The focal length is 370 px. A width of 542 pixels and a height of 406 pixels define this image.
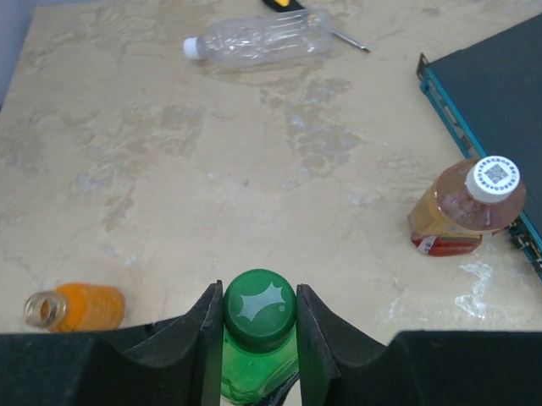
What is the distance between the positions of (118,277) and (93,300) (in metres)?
0.074

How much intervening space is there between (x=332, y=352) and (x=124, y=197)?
20.14 inches

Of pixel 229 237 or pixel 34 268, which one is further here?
pixel 34 268

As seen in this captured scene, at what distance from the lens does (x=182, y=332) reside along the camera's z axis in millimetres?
90

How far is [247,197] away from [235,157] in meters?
0.062

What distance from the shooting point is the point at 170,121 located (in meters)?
0.551

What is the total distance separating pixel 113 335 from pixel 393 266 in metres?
0.328

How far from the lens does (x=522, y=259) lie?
39.8 centimetres

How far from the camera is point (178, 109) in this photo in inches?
21.81

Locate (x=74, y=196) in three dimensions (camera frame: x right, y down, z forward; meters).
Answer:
(-0.300, -0.010, 0.553)

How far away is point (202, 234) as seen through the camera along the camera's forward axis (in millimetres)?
490

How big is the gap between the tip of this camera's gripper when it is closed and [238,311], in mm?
16

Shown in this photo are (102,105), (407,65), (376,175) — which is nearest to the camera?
(376,175)

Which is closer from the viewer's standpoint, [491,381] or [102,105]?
[491,381]

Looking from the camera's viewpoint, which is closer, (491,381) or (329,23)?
(491,381)

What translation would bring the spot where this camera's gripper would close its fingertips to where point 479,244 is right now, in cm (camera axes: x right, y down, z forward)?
(22.3, 0.6, 24.0)

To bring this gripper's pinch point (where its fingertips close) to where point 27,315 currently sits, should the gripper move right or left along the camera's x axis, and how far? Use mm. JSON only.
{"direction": "left", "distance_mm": 254}

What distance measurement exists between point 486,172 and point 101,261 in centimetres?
47.7

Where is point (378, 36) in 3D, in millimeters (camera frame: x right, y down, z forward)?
(149, -231, 513)

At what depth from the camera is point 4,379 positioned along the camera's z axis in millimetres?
30

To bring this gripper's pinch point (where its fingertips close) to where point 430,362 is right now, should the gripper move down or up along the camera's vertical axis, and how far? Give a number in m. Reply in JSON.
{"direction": "up", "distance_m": 0.023}

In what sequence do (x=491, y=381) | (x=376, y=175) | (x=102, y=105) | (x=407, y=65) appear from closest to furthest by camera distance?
1. (x=491, y=381)
2. (x=376, y=175)
3. (x=407, y=65)
4. (x=102, y=105)

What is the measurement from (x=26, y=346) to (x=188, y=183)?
1.619 ft

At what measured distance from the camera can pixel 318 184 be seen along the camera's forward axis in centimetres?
47.3

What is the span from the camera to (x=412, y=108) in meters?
0.473

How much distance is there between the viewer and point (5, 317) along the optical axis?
1.715ft

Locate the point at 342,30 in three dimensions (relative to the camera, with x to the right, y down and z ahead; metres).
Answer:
(0.102, -0.248, 0.529)
